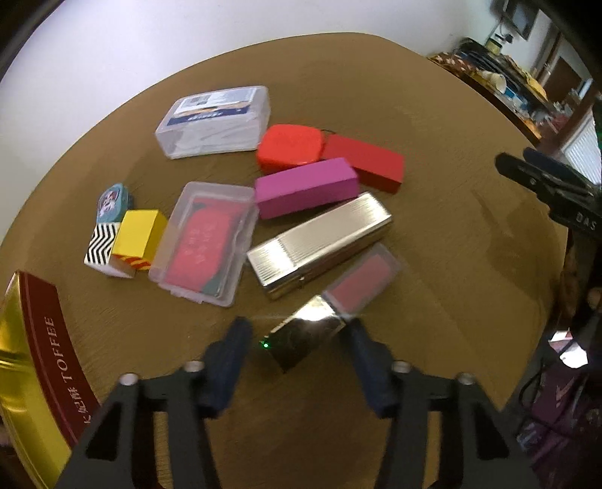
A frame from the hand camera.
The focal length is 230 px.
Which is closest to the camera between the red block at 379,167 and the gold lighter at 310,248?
The gold lighter.

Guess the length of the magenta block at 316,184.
0.061 m.

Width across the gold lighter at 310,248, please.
0.029 m.

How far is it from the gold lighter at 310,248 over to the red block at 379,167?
0.084 m.

